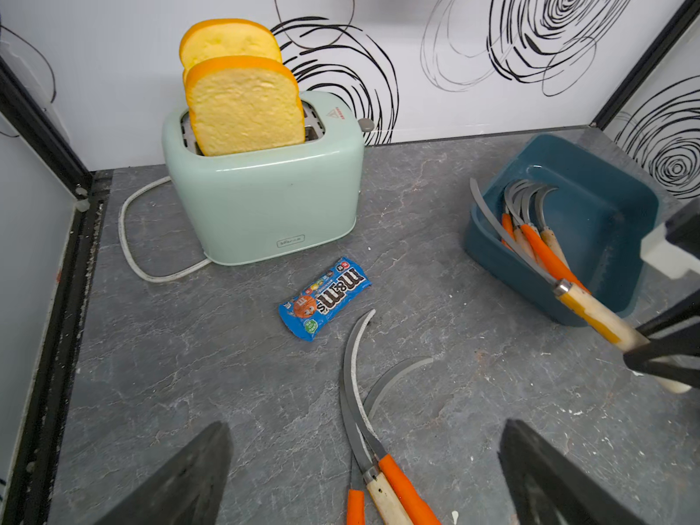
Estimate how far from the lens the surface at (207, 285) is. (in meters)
0.410 m

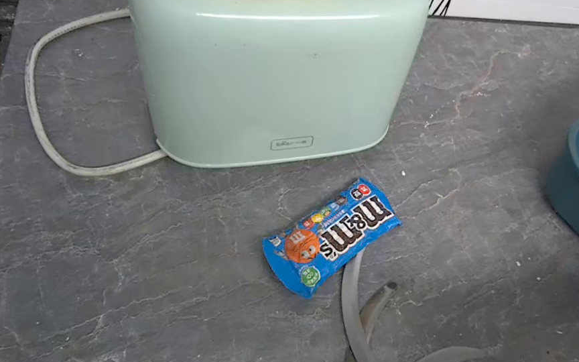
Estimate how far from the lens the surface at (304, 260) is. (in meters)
0.380 m

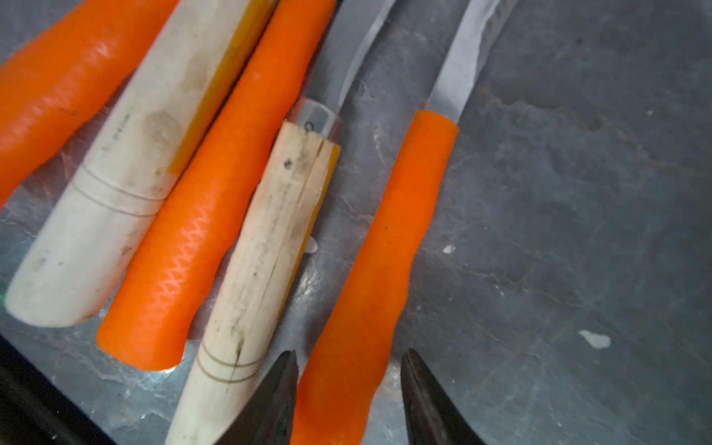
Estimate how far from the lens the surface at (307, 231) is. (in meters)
0.088 m

